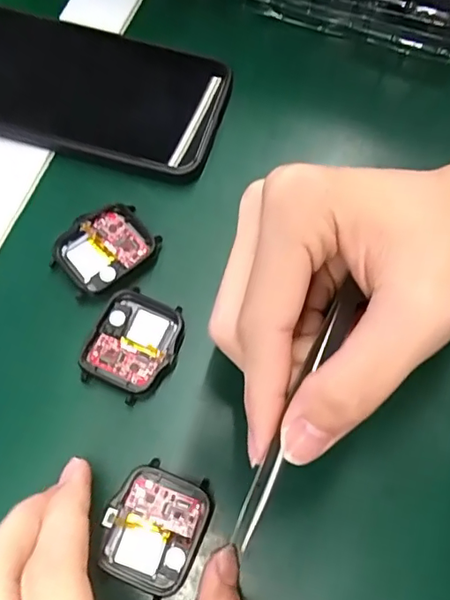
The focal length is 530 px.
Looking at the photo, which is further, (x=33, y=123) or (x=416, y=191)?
(x=33, y=123)

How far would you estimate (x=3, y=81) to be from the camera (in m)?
0.284

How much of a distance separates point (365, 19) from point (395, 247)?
0.186 metres

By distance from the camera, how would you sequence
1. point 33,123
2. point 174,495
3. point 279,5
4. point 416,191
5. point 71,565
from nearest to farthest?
point 71,565 → point 416,191 → point 174,495 → point 33,123 → point 279,5

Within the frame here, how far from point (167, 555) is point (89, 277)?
128mm

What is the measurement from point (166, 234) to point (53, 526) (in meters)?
0.150

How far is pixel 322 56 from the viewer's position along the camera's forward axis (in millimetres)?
332

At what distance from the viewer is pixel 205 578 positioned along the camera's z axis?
7.60 inches

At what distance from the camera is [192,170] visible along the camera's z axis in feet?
0.901

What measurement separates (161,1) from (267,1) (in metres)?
0.074

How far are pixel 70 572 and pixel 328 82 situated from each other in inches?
12.08

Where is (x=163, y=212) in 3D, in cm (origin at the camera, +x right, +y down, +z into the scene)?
(-3.2, -4.5, 27.7)

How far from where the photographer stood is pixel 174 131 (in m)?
0.284

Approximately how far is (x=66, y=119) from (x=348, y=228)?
17.6cm

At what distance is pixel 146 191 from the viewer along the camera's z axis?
0.923 feet

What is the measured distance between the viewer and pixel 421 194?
0.628ft

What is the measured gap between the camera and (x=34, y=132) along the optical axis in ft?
0.931

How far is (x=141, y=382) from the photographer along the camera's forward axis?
23.3cm

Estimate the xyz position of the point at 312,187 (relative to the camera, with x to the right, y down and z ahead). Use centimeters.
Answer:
(2.9, -3.7, 17.7)

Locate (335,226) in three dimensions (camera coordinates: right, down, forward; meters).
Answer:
(0.036, -0.024, 0.176)

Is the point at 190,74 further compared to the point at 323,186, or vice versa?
the point at 190,74

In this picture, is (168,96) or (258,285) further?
(168,96)

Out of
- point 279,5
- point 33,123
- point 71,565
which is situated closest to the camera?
point 71,565
